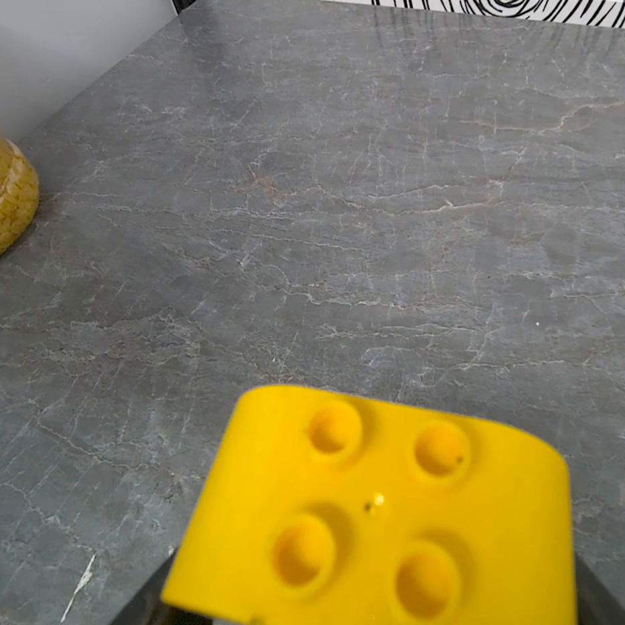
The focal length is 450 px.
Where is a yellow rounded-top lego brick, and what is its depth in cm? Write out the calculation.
Pixel: (378, 536)
Opposite edges: (207, 479), (573, 580)
Size in the image = sqrt((573 - 207)^2 + (580 - 479)^2) = 380 px
Real size: about 5.6 cm
Distance from the camera = focal length * real size / size in the image = 450 * 5.6 / 380 = 6.6 cm
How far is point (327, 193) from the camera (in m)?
0.337
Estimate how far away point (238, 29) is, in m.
0.510
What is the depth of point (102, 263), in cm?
32.0
